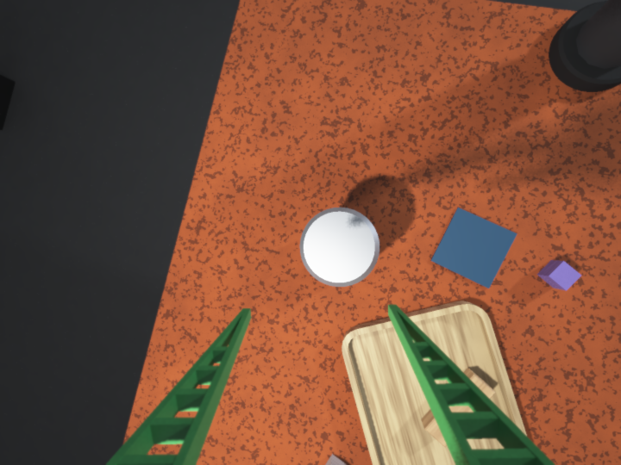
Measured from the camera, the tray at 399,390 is 0.352 meters away.
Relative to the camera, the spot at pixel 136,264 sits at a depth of 1.449 meters.
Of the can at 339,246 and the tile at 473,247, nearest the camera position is the can.
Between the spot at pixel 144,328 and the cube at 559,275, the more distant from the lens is the spot at pixel 144,328.
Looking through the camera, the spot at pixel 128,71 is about 1.505 meters away.
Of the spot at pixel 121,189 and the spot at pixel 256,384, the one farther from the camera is the spot at pixel 121,189.
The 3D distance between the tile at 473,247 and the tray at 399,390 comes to 0.183 meters.
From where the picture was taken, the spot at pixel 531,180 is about 0.345 meters away.
